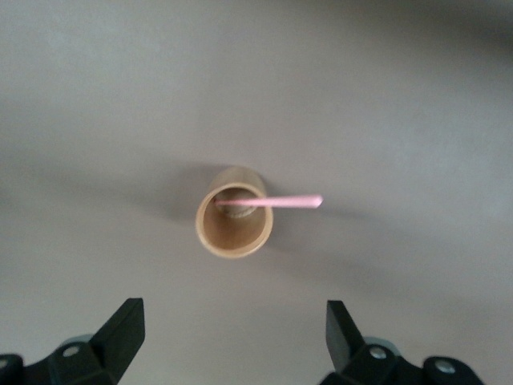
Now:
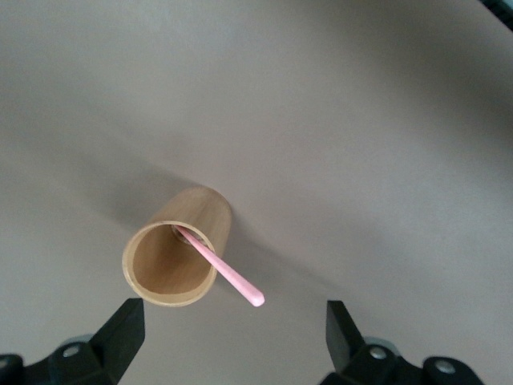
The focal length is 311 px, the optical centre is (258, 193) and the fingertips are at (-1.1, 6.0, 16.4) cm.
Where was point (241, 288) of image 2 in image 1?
[301, 201]
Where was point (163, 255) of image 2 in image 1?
[221, 228]
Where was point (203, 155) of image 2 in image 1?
[225, 139]
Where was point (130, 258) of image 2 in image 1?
[201, 227]
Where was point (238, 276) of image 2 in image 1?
[295, 197]
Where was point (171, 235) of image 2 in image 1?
[221, 213]
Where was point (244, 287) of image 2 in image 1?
[303, 198]
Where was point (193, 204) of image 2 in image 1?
[234, 175]
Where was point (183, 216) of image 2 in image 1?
[233, 179]
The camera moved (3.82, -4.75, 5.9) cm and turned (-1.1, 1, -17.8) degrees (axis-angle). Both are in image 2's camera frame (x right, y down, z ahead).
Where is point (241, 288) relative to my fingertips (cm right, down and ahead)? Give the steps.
Same point in image 1: (301, 201)
Lens distortion: small
With the camera's turn undone = (301, 201) rotated by (1.1, -1, 17.8) degrees = (292, 207)
Parallax in y = 207 - 288 = -81 px
Pixels from centre = 207 - 193 = 14 px
Depth = (focal length * move down - pixels from centre * move ahead) / parallax = (311 * (-4.75) - 14 * 5.9) / (-81) = (-1477.25 - 82.6) / (-81) = -1559.85 / (-81) = 19.3 cm
Right of the camera = (x - centre x) * depth / focal length = (241 - 258) * 19.3 / 311 = -1.1 cm
Down from the camera = (y - centre y) * depth / focal length = (288 - 193) * 19.3 / 311 = 5.9 cm
Offset = (right, down, depth) - fingertips = (-1.1, 5.9, 19.3) - (-1.1, 6.0, 16.4) = (0.0, -0.1, 2.9) cm
Would the fingertips close on that exact spot? no
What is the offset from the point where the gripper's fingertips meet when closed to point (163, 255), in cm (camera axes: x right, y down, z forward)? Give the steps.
Same point in image 1: (221, 228)
Lens distortion: small
With the camera's turn undone = (221, 228) rotated by (1.1, -1, 17.8) degrees = (208, 208)
Parallax in y = 208 - 255 = -47 px
Pixels from centre = 208 - 193 = 15 px
Depth = (focal length * move down - pixels from centre * move ahead) / parallax = (311 * (-4.75) - 15 * 5.9) / (-47) = (-1477.25 - 88.5) / (-47) = -1565.75 / (-47) = 33.3 cm
Right of the camera = (x - centre x) * depth / focal length = (163 - 258) * 33.3 / 311 = -10.2 cm
Down from the camera = (y - centre y) * depth / focal length = (255 - 193) * 33.3 / 311 = 6.6 cm
Offset = (right, down, depth) - fingertips = (-10.2, 6.6, 33.3) - (-1.1, 6.0, 16.4) = (-9.1, 0.6, 16.9) cm
Would the fingertips close on that exact spot? no
